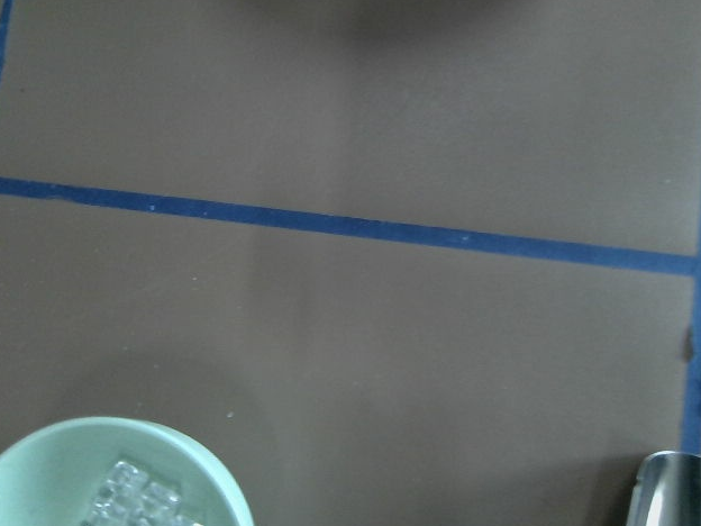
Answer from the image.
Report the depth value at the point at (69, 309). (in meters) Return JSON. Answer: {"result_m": 0.28}
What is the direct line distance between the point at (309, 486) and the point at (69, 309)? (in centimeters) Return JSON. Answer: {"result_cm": 16}
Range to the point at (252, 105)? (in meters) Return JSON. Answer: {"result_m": 0.29}
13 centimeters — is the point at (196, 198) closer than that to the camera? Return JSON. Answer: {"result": false}
